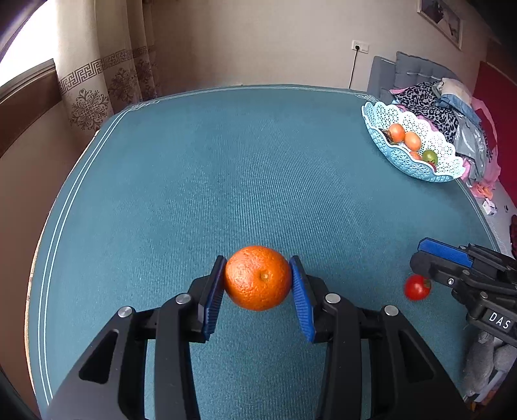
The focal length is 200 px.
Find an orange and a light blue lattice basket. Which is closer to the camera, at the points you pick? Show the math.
Orange: at (257, 273), depth ≈ 9.9 cm
Light blue lattice basket: at (379, 115), depth ≈ 30.5 cm
Comparison: 9.9 < 30.5
Closer: orange
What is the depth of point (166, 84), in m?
1.10
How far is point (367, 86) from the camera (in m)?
1.32
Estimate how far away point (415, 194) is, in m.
0.23
